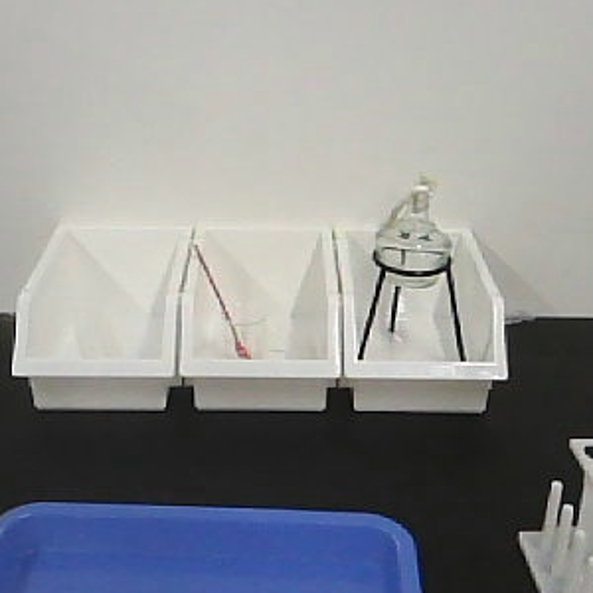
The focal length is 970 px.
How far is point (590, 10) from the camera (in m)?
1.011
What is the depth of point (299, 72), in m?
1.036
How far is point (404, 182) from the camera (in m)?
1.076
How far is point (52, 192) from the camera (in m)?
1.091
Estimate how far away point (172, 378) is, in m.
0.928
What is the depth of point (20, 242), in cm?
111.2
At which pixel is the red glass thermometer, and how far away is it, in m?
(238, 342), 1.041 m
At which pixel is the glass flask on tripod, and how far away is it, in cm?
(414, 250), 100.5 cm
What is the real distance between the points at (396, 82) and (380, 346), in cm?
28.7
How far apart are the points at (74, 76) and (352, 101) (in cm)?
29.9
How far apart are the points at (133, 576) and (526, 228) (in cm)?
60.0
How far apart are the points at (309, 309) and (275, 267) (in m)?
0.063
